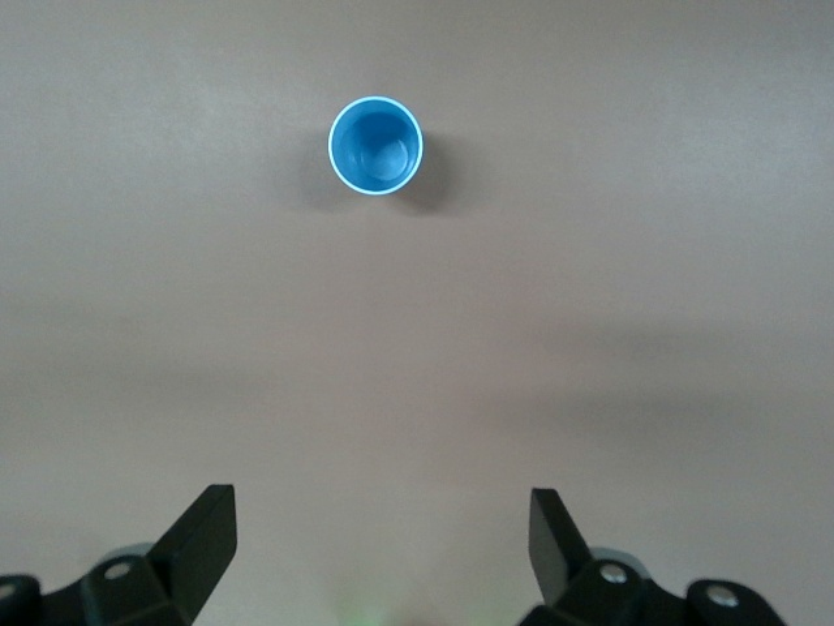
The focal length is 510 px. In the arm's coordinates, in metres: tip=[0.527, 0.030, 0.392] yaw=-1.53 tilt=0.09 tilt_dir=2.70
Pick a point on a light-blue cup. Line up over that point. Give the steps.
Light-blue cup: at (374, 144)
Where the gripper would land: (421, 299)
Offset right in the picture ≈ -0.045 m
Offset up in the picture ≈ 0.162 m
Picture right, in the arm's axes = (cos(yaw), sin(yaw)) = (cos(-1.53), sin(-1.53)) = (0.041, -0.999)
Picture up, in the arm's axes = (-sin(yaw), cos(yaw)) = (0.999, 0.041)
Move = offset right · picture right + offset up · picture up = -0.045 · (0.041, -0.999) + 0.162 · (0.999, 0.041) = (0.160, 0.052) m
New position = tip + move = (0.527, 0.030) + (0.160, 0.052) = (0.687, 0.082) m
Length of the move = √(0.160² + 0.052²) = 0.168 m
Already lined up (within 0.02 m)? 0.168 ≥ 0.02, so no
